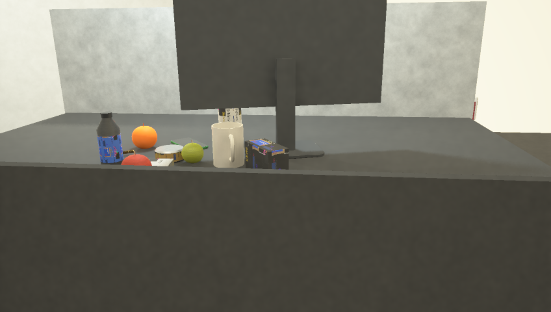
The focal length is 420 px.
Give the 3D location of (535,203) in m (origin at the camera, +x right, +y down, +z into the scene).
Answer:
(0.353, 0.065, 0.569)

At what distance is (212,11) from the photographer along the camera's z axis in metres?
1.148

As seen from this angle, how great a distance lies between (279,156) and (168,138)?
58.9 cm

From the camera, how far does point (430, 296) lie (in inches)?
24.71

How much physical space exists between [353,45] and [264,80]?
0.285m

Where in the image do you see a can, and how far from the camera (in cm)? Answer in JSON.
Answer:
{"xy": [169, 153], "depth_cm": 117.5}

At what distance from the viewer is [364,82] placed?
4.182ft

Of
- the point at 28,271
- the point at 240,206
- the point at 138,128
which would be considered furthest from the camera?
the point at 138,128

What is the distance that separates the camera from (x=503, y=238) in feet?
1.931

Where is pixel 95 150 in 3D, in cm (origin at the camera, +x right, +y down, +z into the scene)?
(-57.0, -1.8, 132.9)

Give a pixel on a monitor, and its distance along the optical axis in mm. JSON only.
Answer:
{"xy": [279, 57], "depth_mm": 1212}

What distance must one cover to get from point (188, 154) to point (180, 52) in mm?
283

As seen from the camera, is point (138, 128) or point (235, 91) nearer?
point (235, 91)

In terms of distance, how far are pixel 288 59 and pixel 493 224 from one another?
0.759 m

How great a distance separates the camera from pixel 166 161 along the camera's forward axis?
1.134m

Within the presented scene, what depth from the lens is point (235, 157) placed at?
1.135 meters

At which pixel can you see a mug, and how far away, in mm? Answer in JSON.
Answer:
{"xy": [228, 144], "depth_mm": 1118}

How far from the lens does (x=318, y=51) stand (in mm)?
1225

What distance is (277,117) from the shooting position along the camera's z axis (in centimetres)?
123.3

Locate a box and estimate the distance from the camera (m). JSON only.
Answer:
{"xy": [266, 155], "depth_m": 1.017}

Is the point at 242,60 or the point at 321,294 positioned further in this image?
the point at 242,60
